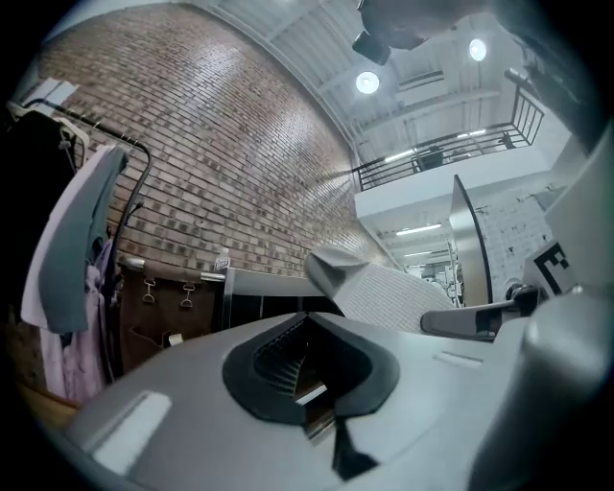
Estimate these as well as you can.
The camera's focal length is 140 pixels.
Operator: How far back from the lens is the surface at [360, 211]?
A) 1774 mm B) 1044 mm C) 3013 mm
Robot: C
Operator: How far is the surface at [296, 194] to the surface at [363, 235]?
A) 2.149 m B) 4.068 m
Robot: A
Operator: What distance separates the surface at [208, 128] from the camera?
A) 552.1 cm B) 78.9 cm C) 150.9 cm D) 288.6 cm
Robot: B
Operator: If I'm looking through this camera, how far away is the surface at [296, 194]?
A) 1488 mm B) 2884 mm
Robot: A
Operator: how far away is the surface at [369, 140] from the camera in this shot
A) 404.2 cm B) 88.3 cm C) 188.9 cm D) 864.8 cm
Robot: A
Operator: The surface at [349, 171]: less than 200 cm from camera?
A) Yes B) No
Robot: B
